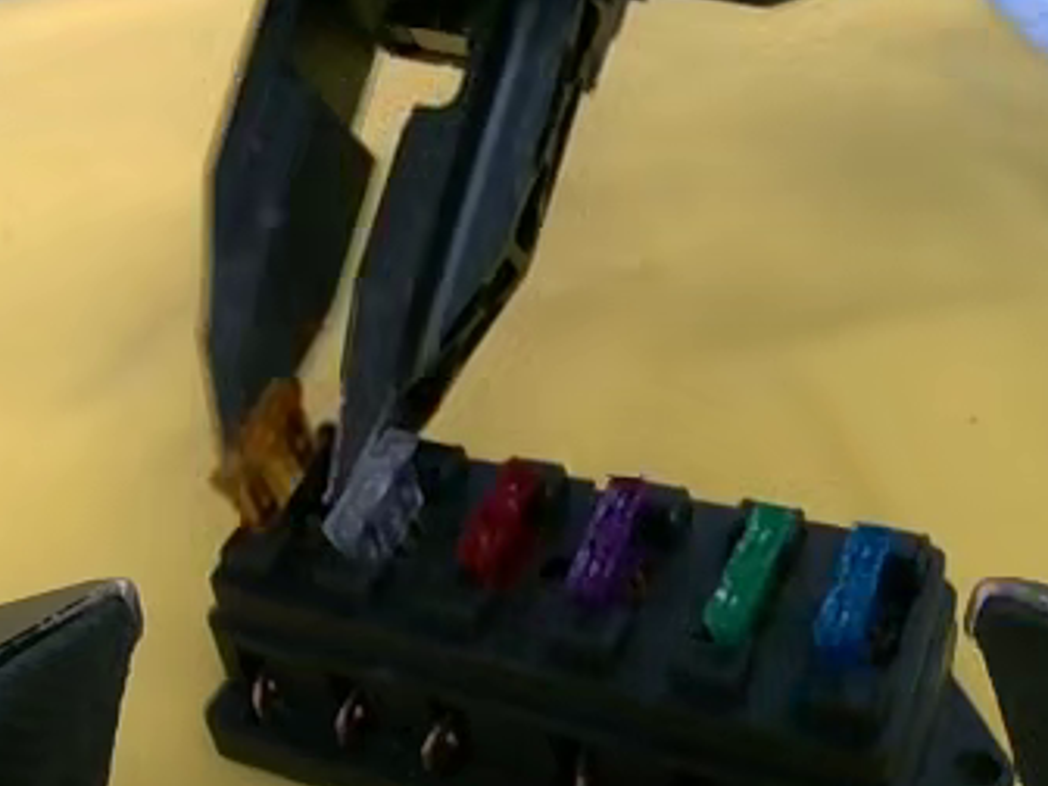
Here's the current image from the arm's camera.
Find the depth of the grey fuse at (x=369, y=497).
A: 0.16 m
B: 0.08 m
A
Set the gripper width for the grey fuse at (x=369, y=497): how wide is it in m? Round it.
0.01 m
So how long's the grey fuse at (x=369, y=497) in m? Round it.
0.02 m
